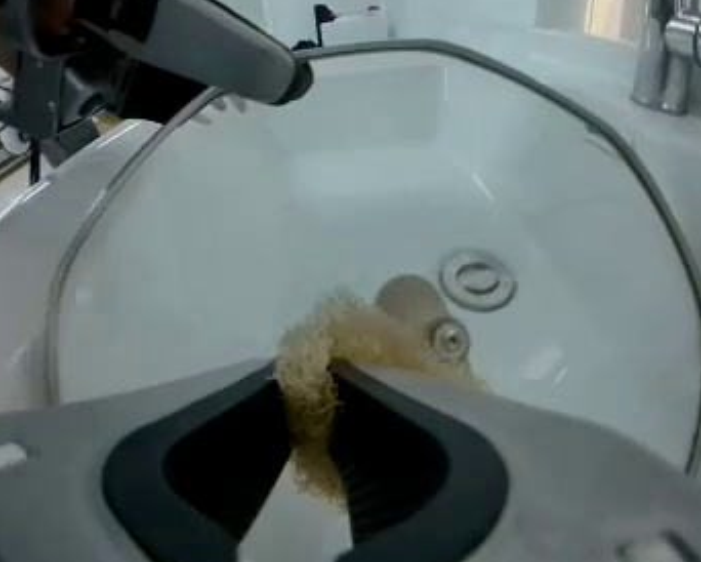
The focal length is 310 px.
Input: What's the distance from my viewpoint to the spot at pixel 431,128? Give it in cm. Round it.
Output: 42 centimeters, roughly.
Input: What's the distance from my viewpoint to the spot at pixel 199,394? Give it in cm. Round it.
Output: 8 centimeters, roughly.
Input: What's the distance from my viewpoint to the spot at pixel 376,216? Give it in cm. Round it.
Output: 34 centimeters, roughly.
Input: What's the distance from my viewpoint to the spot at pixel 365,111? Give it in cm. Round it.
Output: 40 centimeters, roughly.
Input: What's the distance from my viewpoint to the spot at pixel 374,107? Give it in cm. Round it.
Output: 40 centimeters, roughly.
